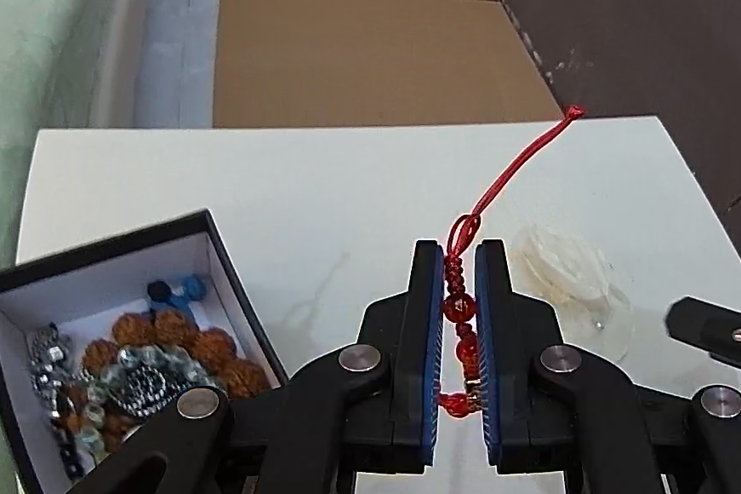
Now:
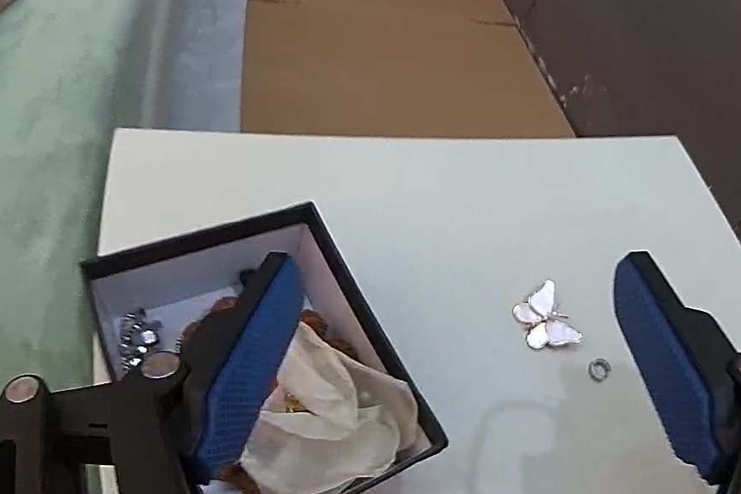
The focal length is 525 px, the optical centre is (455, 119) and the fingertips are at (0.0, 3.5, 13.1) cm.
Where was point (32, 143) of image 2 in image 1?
out of view
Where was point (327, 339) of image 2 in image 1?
[233, 357]
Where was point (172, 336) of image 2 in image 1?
[78, 353]
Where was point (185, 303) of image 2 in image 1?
[92, 318]
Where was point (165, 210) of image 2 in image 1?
[88, 215]
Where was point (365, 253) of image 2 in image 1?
[313, 256]
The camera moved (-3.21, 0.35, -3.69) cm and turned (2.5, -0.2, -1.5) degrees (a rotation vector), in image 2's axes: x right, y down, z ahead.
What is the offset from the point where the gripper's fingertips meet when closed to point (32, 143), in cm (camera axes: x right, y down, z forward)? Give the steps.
Match in image 1: out of view, so can't triangulate
Depth ≈ 23.2 cm
Right of the camera ≈ -24.6 cm
Down from the camera ≈ 1.4 cm
From the fingertips = (right, down, depth) - fingertips = (-24.6, 1.4, 23.2) - (0.0, 3.5, 13.1) = (-24.6, -2.1, 10.1) cm
Would closing now pinch that exact spot? no
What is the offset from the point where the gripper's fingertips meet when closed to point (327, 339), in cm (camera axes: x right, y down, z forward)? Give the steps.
Match in image 1: (233, 357)
Lens distortion: too large to triangulate
Depth ≈ 20.8 cm
Right of the camera ≈ -5.5 cm
Down from the camera ≈ 9.5 cm
From the fingertips = (right, down, depth) - fingertips = (-5.5, 9.5, 20.8) - (0.0, 3.5, 13.1) = (-5.5, 6.0, 7.7) cm
Would closing now pinch that exact spot? no
